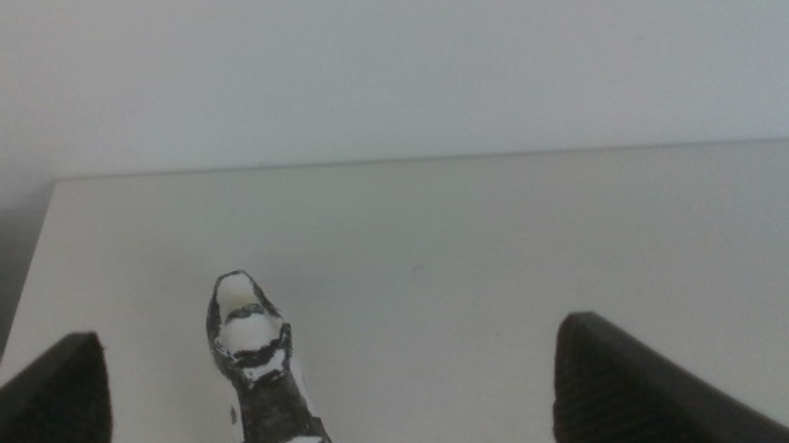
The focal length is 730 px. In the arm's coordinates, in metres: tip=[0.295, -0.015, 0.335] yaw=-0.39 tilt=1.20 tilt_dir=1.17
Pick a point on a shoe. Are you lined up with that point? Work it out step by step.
Shoe: at (263, 380)
Going straight down, the gripper lands: below the image
Error right in the image ≈ -0.033 m
Error up in the image ≈ 0.168 m
Image right, in the arm's axes = (cos(yaw), sin(yaw)) = (cos(-0.39), sin(-0.39)) = (0.925, -0.380)
Image up, in the arm's axes = (-sin(yaw), cos(yaw)) = (0.380, 0.925)
Move = error right · image right + error up · image up = -0.033 · (0.925, -0.380) + 0.168 · (0.380, 0.925) = (0.033, 0.168) m
Target = tip + move = (0.295, -0.015) + (0.033, 0.168) = (0.328, 0.153) m
Distance to move = √(0.033² + 0.168²) = 0.171 m
Lined up (within 0.02 m)? 0.171 ≥ 0.02, so no
